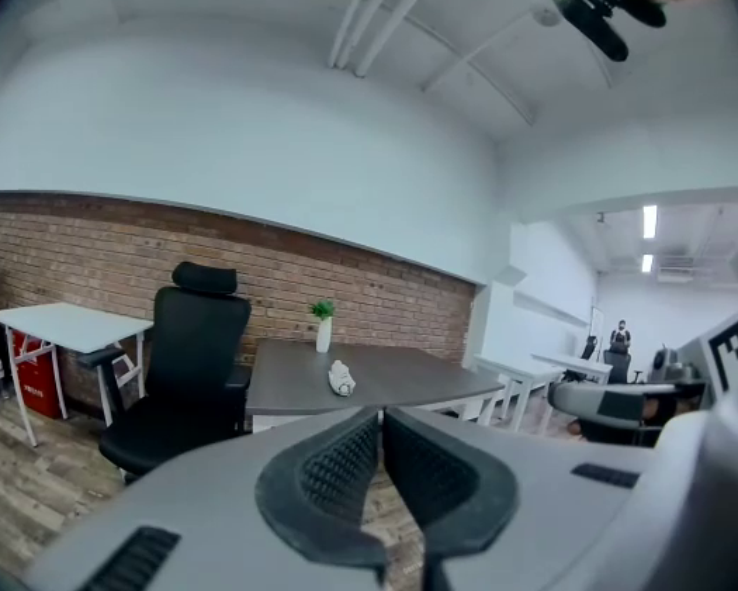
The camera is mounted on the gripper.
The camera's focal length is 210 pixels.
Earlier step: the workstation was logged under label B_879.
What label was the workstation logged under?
B_879
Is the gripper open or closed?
Nearly closed, tips touching
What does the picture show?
A wide-angle view from a gripper in an office with desks, black chairs, a brick wall and a plant in a white vase.
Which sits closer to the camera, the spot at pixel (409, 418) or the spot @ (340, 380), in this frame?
The spot at pixel (409, 418).
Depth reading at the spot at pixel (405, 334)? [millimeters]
1652 millimeters.
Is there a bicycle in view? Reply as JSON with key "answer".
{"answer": "no"}
